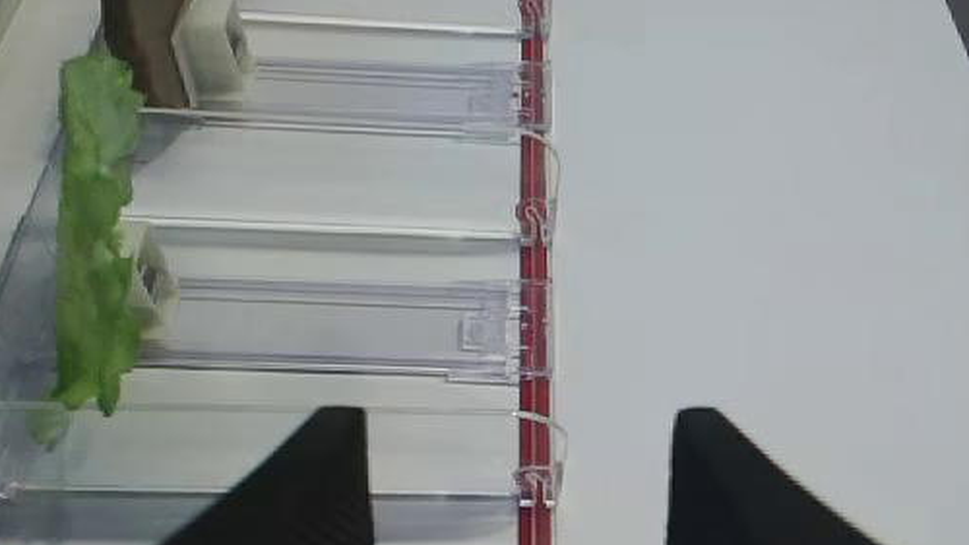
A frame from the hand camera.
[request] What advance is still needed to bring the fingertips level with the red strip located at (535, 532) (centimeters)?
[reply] 13.5cm
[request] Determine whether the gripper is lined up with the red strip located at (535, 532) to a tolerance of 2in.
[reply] no
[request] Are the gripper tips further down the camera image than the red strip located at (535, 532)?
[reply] no
